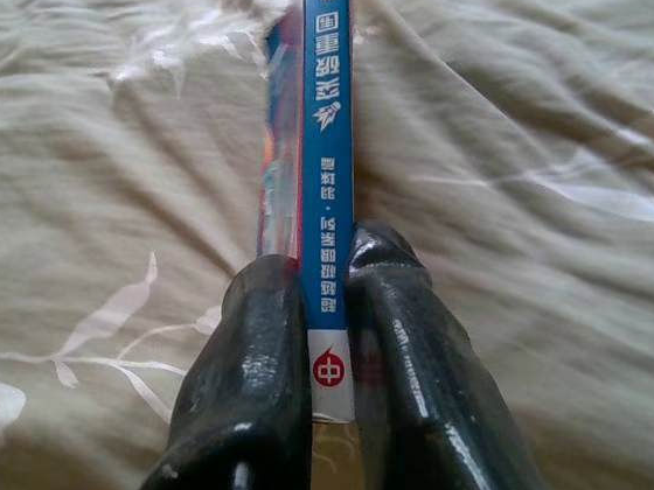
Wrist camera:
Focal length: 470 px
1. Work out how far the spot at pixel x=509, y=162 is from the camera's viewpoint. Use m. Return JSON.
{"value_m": 0.225}
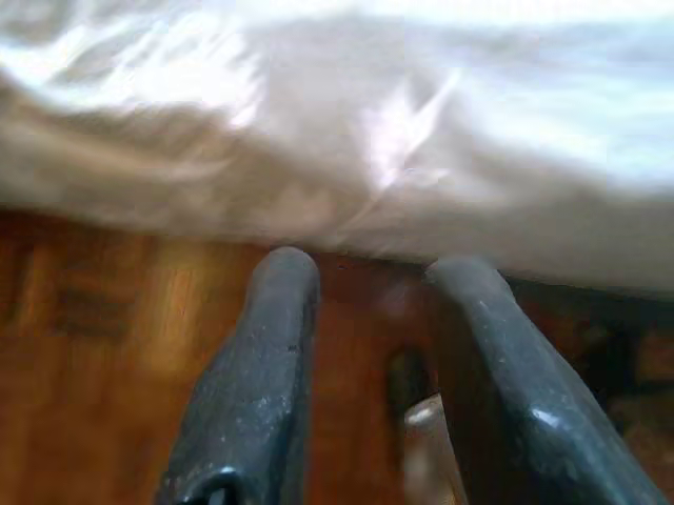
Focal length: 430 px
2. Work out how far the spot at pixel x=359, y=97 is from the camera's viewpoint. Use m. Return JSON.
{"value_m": 0.213}
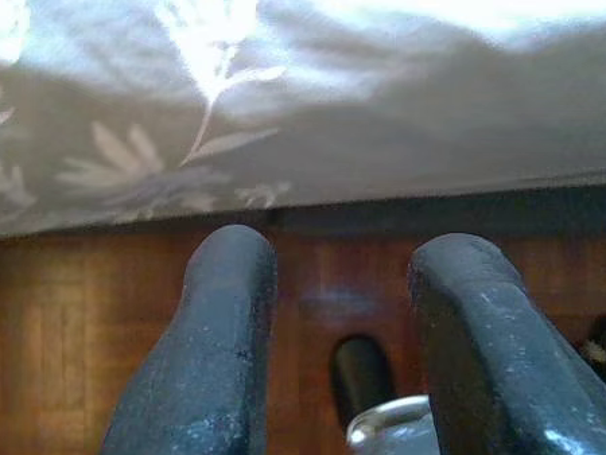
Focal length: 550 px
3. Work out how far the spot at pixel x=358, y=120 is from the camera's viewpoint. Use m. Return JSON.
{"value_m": 0.241}
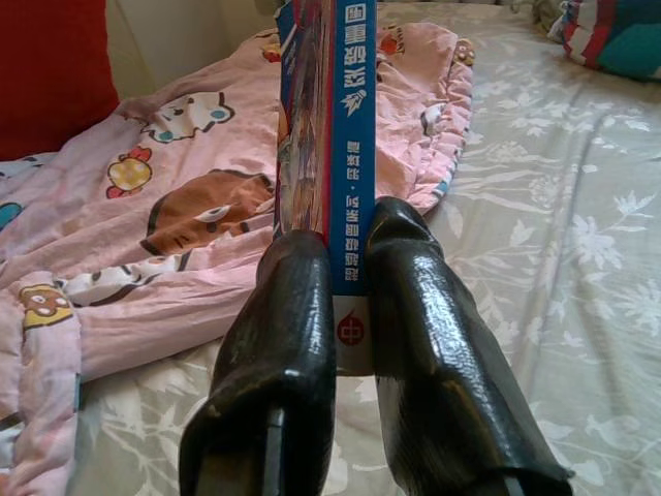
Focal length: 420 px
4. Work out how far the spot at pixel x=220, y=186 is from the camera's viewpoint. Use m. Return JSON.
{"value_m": 0.624}
